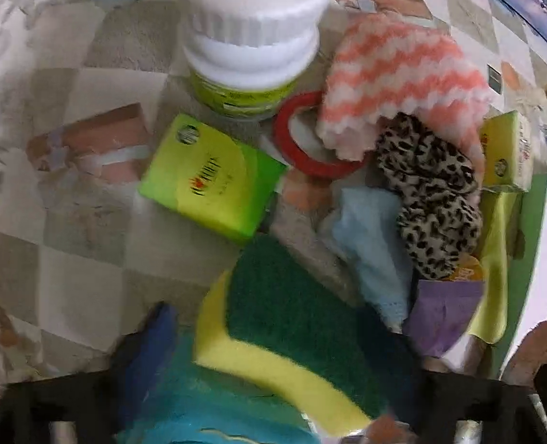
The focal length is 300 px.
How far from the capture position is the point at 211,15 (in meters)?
0.07

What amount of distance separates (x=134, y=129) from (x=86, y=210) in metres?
0.06

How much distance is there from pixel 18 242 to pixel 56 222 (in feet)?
0.14

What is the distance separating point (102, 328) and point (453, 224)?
0.717 feet

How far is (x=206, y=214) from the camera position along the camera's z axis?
0.14m

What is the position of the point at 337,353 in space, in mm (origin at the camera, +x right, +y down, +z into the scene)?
(29, 58, 120)

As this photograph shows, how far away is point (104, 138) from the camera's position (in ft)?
0.51

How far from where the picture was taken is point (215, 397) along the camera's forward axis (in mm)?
98

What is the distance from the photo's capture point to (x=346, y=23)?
17.2cm

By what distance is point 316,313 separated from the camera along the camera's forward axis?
13.1 centimetres

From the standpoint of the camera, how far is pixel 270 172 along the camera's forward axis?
0.15 m

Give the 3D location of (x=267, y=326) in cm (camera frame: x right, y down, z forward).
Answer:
(-0.2, 3.8, 10.4)

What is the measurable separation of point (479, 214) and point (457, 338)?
3.14 inches

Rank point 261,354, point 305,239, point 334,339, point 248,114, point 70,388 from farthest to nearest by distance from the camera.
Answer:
point 305,239, point 248,114, point 334,339, point 261,354, point 70,388

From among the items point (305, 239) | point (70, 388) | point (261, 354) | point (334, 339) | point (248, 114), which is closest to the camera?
point (70, 388)

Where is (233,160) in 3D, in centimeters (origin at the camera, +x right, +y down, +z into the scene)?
(-2.0, -3.1, 14.4)

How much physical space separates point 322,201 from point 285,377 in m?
0.10

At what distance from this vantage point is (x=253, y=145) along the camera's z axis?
168mm

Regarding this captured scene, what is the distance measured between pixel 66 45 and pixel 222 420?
0.25 metres

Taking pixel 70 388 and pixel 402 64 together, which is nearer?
pixel 70 388

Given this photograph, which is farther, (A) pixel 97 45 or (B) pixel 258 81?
(A) pixel 97 45

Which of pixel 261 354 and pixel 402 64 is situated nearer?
pixel 261 354

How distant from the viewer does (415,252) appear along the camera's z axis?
139 millimetres
